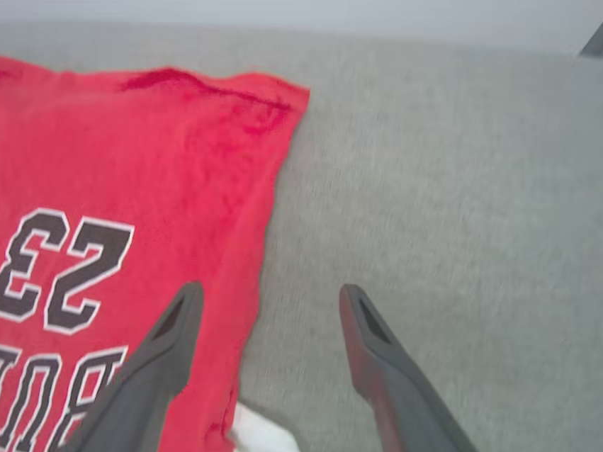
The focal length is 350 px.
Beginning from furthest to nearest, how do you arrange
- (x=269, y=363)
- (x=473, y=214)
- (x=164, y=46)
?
(x=164, y=46) > (x=473, y=214) > (x=269, y=363)

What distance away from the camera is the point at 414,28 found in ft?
1.441

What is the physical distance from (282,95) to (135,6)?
0.328m

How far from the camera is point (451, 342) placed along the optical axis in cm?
21.0

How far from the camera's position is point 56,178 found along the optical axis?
257 mm

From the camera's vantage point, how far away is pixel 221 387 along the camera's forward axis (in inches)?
7.64

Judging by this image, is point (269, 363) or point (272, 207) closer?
point (269, 363)

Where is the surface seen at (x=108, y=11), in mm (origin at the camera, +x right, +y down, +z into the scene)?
(-262, -293, 453)

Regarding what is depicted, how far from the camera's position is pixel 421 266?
22.7 cm

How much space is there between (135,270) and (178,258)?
0.030m

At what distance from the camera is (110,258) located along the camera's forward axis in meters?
0.230

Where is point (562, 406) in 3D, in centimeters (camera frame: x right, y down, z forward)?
(14.1, 9.8, 19.9)

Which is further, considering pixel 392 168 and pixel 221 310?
pixel 392 168

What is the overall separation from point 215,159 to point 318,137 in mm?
79

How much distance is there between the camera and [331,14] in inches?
17.10

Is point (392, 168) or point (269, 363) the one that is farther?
point (392, 168)

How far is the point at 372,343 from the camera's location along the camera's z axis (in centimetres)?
8.5

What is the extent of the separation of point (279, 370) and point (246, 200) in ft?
0.370

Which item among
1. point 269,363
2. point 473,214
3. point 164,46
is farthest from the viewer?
point 164,46

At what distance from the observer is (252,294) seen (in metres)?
0.218

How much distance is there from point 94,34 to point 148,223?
0.839 feet

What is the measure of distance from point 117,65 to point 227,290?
25.7 centimetres

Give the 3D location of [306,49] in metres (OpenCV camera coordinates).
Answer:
(0.004, -0.156, 0.315)
